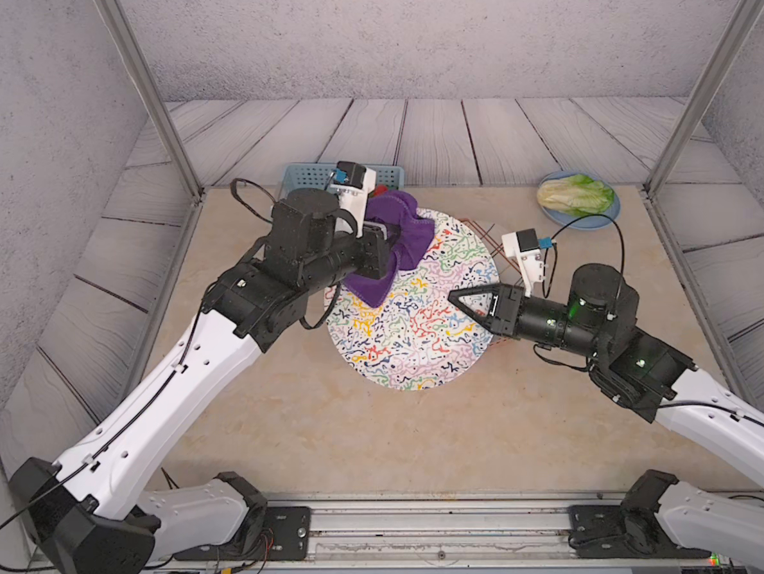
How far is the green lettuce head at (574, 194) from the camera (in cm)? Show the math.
Real size ≈ 17.6 cm
Edge pixels: (538, 184), (611, 203)
Size in the image = √((611 − 538)² + (203 − 184)²) = 75 px
Focal length ≈ 480 px
Distance from the camera = focal length × real size / size in the image = 480 × 17.6 / 75 = 112.6 cm
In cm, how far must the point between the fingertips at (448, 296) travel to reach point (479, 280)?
4.8
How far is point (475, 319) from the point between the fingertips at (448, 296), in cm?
5.3
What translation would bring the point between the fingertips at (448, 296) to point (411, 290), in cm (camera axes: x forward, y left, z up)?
1.9, 5.1, 0.5
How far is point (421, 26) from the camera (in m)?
0.96
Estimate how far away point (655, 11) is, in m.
0.94
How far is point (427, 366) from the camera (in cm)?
65.7
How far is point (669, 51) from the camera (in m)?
0.99
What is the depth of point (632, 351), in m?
0.56
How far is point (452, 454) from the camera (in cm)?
82.8
